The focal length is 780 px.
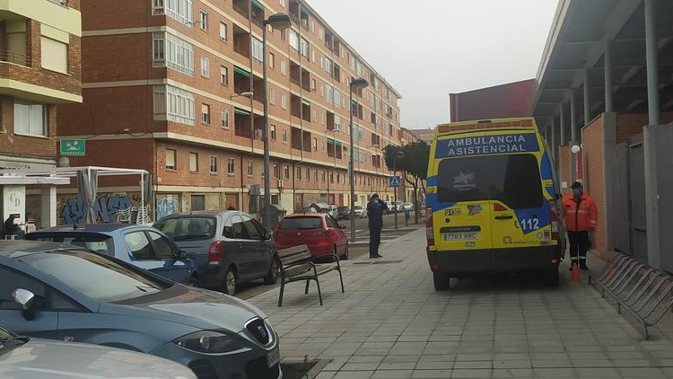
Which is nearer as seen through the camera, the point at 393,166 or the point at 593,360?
the point at 593,360

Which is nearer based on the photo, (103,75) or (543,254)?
(543,254)

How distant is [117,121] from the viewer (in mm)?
41654

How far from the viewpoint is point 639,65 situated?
21482 millimetres

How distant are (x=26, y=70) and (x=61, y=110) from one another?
1353cm

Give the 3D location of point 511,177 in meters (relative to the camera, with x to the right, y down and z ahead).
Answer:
(2.79, -0.19, 12.35)

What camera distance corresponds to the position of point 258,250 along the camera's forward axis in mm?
15500

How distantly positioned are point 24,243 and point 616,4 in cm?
1281

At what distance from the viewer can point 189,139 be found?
43348 millimetres

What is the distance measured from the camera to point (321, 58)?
74984 mm

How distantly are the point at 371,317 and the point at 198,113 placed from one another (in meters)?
36.0

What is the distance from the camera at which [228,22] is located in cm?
5017

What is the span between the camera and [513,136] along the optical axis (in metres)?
12.5

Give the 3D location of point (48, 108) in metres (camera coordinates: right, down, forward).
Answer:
(-11.93, -3.38, 32.60)

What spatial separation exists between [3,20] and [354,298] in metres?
23.4

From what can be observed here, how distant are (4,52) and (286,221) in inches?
590

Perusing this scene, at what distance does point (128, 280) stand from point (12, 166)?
2539 cm

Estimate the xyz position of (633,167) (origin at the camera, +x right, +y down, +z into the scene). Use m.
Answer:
(5.44, -0.40, 14.10)

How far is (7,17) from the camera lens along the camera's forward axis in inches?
1182

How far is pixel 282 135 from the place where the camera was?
6113 centimetres

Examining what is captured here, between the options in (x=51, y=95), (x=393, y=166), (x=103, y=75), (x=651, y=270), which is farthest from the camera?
(x=393, y=166)

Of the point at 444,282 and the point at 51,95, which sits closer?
the point at 444,282

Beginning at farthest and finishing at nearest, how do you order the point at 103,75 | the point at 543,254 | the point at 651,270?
the point at 103,75 > the point at 543,254 > the point at 651,270
